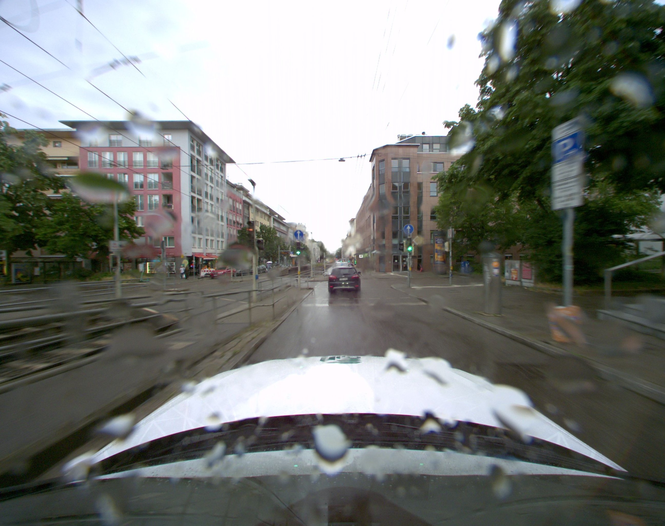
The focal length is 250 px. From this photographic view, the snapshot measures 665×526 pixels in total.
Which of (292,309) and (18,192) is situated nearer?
(292,309)

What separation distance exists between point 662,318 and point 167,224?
141 feet

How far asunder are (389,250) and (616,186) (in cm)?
2290

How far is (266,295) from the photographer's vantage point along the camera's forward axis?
13604mm

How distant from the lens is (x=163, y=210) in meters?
34.4

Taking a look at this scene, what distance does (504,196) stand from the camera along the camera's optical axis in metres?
15.2

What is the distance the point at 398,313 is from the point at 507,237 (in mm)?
23187

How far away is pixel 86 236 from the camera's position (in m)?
25.2

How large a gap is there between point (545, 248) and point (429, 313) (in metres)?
8.29

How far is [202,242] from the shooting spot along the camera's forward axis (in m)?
38.6

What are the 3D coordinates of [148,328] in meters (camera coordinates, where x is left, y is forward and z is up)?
(5.68, 7.48, -1.98)

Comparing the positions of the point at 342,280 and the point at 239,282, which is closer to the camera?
the point at 342,280

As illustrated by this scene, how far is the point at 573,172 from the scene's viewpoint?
4240mm

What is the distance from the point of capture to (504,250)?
28310mm

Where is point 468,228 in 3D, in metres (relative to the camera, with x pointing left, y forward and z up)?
(-14.52, 27.58, 3.57)

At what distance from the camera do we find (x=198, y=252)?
1476 inches

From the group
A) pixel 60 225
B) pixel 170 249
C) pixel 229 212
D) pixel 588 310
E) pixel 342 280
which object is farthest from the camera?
pixel 229 212

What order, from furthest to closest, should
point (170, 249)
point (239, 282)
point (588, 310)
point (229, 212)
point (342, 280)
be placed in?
point (229, 212) → point (170, 249) → point (239, 282) → point (342, 280) → point (588, 310)

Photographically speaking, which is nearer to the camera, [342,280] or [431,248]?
[342,280]

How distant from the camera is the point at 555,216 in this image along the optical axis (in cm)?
1118

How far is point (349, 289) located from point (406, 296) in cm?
287

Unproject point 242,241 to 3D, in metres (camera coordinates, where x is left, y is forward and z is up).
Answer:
(17.91, 47.28, 3.69)

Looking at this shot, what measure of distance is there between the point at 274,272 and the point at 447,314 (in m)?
33.8
